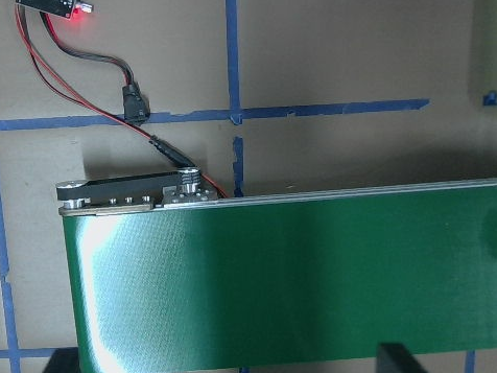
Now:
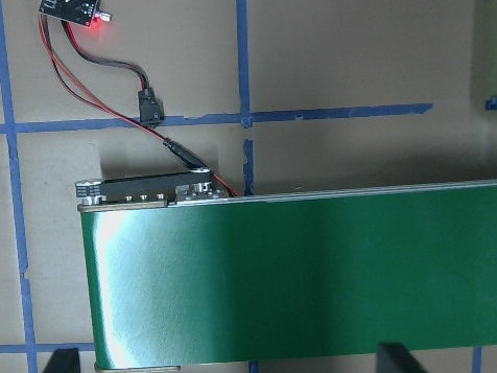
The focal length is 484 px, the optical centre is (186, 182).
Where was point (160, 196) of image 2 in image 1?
[146, 199]
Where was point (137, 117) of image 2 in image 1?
[121, 114]
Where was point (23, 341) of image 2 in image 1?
[5, 346]
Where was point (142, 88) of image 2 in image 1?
[126, 83]
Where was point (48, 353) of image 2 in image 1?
[32, 358]
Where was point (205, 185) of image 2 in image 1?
[193, 186]
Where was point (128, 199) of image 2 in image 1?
[113, 201]
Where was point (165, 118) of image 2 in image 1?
[151, 115]
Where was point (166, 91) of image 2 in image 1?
[152, 86]
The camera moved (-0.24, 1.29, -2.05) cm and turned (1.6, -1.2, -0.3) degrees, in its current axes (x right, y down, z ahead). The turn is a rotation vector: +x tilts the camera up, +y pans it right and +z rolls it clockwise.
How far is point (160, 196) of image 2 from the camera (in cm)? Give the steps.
Match in image 1: (146, 199)
Lens distortion: small
With the camera's turn undone = (146, 199) rotated by (-1.6, 1.2, 0.3) degrees = (156, 212)
Parallax in y = 212 - 196 = 16 px
Pixels from centre = 212 - 182 = 30 px
Depth = (focal length × move down - pixels from centre × move ahead) / parallax = (484 × 1.29 - 30 × (-2.05)) / 16 = (624.36 - (-61.5)) / 16 = 685.86 / 16 = 42.9 cm
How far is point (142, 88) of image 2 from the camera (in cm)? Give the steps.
Match in image 1: (126, 83)
Lens distortion: small
With the camera's turn undone = (126, 83) rotated by (-1.6, 1.2, 0.3) degrees = (137, 97)
Parallax in y = 97 - 88 = 9 px, too small to triangulate
Estimated depth ≈ 48.3 cm
